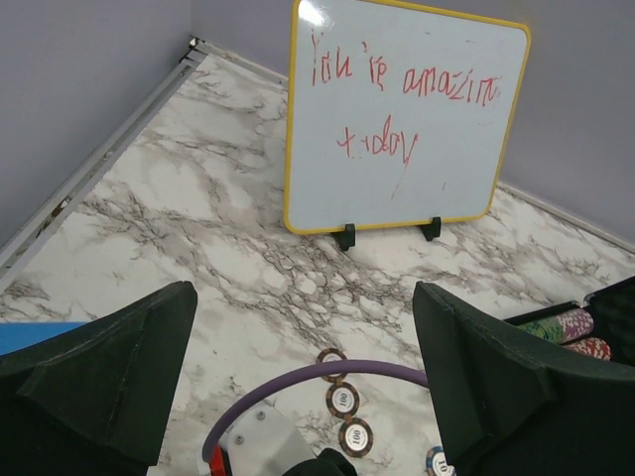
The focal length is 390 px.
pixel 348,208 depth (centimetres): 52.3
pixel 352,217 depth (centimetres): 53.0
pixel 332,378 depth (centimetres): 44.9
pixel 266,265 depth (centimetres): 49.7
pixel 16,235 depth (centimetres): 44.3
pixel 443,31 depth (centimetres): 47.7
